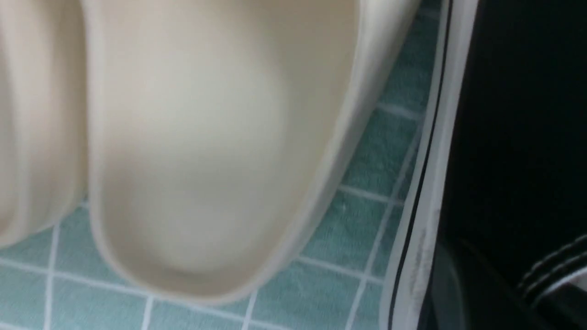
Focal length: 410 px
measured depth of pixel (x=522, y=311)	0.09 m.
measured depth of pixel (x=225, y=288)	0.17 m.
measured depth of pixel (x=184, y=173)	0.17 m.
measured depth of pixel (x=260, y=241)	0.17 m.
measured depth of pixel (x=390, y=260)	0.20 m.
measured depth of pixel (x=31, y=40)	0.13 m.
